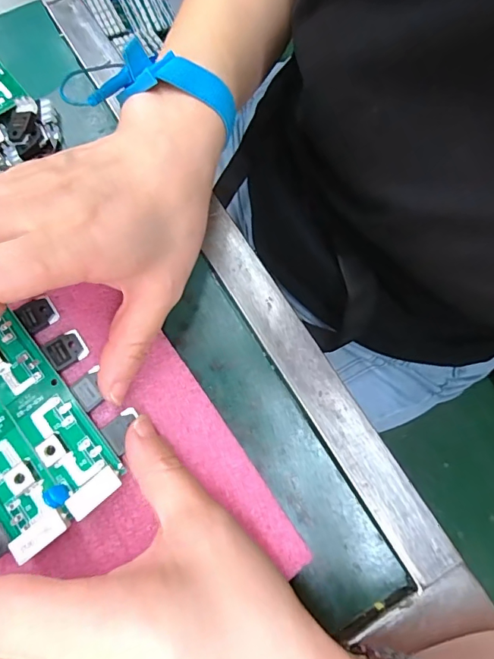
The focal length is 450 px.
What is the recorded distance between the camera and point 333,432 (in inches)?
9.24

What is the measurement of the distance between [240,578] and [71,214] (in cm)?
14.4

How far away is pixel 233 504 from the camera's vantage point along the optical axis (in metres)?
0.212

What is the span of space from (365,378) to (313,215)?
0.544 feet

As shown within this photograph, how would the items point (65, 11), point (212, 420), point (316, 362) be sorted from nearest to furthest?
point (212, 420), point (316, 362), point (65, 11)

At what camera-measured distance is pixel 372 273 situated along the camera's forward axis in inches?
13.79

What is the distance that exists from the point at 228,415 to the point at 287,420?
0.030 m

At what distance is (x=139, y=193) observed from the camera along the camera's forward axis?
182 mm

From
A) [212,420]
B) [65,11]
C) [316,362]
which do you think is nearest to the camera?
[212,420]

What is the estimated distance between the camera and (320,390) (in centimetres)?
23.8

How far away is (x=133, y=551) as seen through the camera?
199 mm

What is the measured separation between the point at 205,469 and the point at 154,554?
5.2 centimetres

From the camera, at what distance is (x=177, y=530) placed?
17.1 centimetres

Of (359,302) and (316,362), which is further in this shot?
(359,302)

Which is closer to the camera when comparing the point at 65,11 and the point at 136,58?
the point at 136,58

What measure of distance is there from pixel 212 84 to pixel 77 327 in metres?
0.139

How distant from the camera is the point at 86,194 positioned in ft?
0.574

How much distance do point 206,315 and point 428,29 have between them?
0.160 metres

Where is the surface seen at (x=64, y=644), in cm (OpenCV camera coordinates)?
(-5.4, 9.2, 13.6)

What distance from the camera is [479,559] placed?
3.139 feet

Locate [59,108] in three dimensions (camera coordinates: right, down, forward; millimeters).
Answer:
(-119, -140, 262)

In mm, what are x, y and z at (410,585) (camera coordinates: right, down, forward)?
(71, 113, 223)

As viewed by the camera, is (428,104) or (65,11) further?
(65,11)
